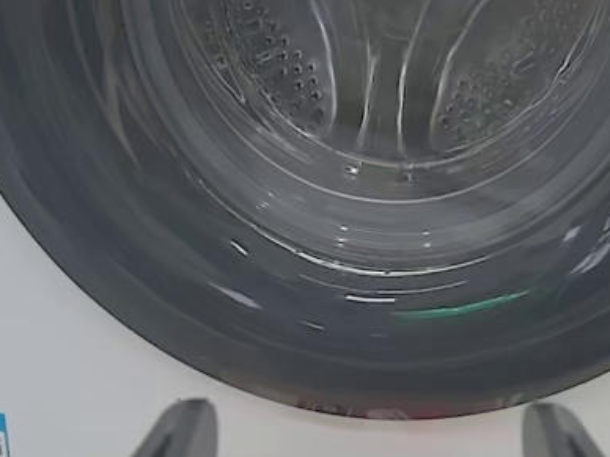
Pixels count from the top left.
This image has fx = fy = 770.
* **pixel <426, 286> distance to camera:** 0.477 meters.
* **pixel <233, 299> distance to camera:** 0.485 meters.
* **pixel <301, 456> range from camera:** 0.536 meters.
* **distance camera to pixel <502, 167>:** 0.475 meters.
